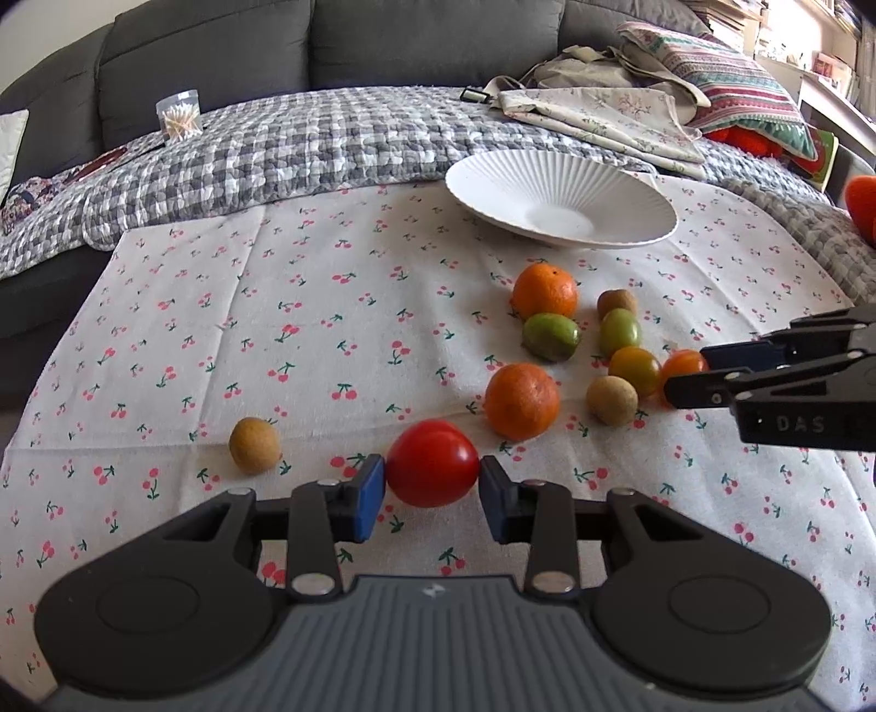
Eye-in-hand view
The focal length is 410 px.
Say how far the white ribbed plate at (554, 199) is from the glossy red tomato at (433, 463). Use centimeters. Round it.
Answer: 35 centimeters
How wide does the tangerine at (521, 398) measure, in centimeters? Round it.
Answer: 4 centimeters
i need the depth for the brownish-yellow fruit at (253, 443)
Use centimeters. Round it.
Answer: 18 centimeters
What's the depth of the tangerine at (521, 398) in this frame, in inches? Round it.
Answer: 7 inches
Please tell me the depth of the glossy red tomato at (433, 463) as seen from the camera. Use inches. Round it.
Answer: 6 inches
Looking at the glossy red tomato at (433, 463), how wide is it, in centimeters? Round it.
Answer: 4 centimeters
